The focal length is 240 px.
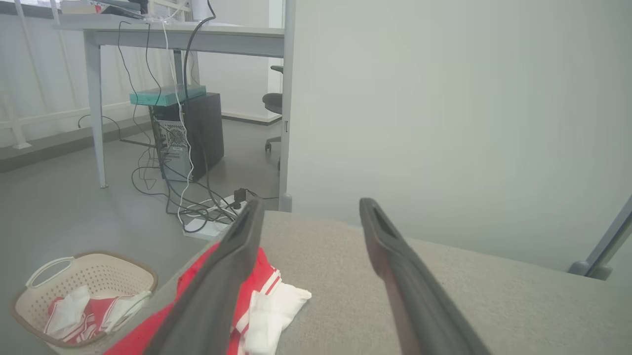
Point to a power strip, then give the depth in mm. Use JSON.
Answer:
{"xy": [210, 226], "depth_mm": 1054}

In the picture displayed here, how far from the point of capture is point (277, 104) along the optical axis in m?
1.653

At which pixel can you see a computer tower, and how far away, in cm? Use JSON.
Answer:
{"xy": [197, 133], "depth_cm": 142.2}

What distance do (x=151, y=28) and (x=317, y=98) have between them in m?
0.634

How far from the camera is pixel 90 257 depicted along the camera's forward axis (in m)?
0.667

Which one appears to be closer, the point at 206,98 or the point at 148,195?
the point at 148,195

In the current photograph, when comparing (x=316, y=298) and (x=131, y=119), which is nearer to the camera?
(x=316, y=298)

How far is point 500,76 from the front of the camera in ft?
1.889

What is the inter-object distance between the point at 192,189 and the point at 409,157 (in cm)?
118.7

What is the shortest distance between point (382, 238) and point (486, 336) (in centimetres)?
34.0

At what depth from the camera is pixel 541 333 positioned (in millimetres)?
310

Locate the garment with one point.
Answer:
[269, 296]

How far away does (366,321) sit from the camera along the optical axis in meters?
0.315

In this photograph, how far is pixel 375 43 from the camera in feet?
2.053

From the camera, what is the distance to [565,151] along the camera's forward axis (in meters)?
0.595

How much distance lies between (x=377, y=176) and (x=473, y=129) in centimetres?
28.8

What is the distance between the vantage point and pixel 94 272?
0.672 meters

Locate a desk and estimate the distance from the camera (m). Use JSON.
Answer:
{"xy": [197, 36], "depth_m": 0.803}

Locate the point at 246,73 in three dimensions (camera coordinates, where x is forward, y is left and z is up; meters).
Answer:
(2.827, 0.817, 1.338)

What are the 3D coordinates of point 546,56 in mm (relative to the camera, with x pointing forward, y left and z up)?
(533, -534, 305)

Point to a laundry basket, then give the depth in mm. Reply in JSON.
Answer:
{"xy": [94, 254], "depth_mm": 671}

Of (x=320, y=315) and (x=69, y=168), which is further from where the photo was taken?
(x=69, y=168)
